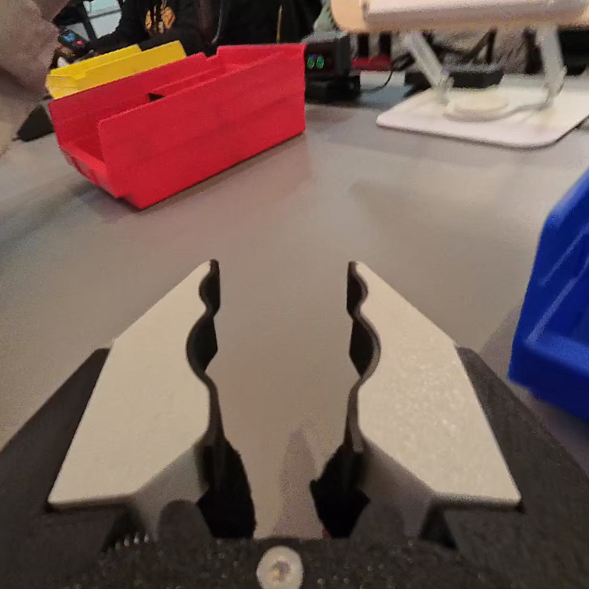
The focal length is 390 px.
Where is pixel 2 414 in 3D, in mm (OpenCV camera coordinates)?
(-192, 79, 248)

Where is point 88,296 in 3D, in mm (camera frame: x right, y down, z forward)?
(-182, 2, 337)

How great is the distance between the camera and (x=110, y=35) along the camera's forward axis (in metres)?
1.391

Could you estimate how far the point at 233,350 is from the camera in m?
0.260

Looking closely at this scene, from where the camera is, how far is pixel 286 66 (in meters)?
0.491

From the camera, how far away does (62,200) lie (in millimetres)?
524

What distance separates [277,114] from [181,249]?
0.844 ft

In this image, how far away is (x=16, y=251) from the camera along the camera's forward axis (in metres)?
0.427

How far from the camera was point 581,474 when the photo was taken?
0.065 metres

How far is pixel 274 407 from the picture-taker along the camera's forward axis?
0.725 feet

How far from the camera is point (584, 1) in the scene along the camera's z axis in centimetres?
31.7

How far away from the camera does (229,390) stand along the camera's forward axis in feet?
0.771

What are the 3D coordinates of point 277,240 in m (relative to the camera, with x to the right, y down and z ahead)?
(-0.017, -0.049, 0.358)

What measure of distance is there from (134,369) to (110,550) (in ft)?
0.123
